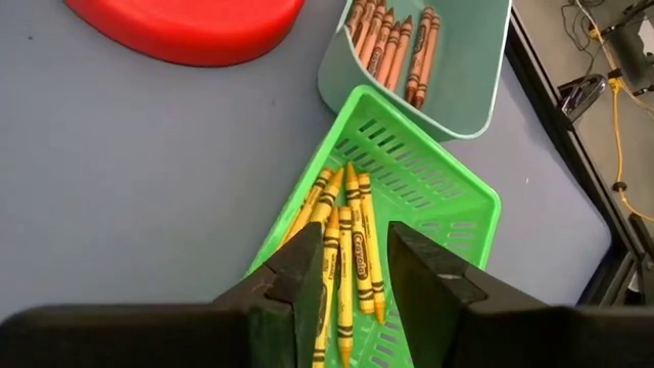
Input: Seen in this image, does the gripper lie left or right of the green basket at pixel [430, 194]?
Output: left
Input: Would the brown crayon at pixel [425, 20] come within reach after the fingertips travel 10 cm straight toward it?
Output: no
Input: Tell me whether the brown crayon at pixel [425, 20] needs to go down or up in the image to reach the green basket at pixel [430, 194].
Output: down
